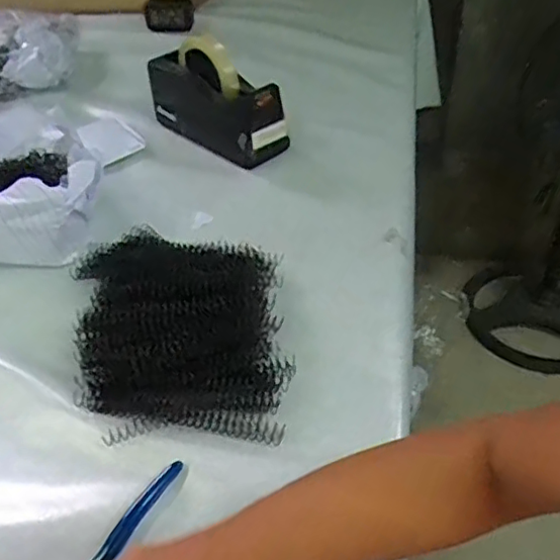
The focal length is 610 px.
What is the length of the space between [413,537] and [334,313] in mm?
258

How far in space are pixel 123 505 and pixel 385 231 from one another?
38.5 cm

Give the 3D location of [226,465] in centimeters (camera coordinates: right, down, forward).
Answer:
(-3.9, 13.8, 45.0)

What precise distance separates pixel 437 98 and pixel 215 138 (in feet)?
3.907

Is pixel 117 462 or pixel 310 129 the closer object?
pixel 117 462

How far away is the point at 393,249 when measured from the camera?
63.5cm

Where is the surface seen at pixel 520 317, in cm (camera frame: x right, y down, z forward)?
(70.0, 11.0, 176.9)

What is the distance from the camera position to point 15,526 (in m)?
0.415

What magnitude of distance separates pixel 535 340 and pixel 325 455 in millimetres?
1446

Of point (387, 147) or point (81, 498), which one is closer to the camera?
point (81, 498)

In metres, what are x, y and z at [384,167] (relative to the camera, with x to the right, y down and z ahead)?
(0.124, -0.134, 0.719)

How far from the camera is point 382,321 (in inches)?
22.16

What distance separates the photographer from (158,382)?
499 millimetres

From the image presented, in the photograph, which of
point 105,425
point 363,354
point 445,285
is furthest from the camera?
point 445,285

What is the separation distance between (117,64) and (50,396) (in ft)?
2.470

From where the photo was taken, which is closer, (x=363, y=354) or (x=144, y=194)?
(x=363, y=354)

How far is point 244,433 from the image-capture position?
47.2 centimetres

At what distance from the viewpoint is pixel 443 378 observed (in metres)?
1.581

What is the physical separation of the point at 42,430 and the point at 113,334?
9.5 cm

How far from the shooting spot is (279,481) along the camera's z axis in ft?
1.446

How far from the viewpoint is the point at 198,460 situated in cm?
45.3

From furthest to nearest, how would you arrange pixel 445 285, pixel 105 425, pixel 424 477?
pixel 445 285 > pixel 105 425 > pixel 424 477

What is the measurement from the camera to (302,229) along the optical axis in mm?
656
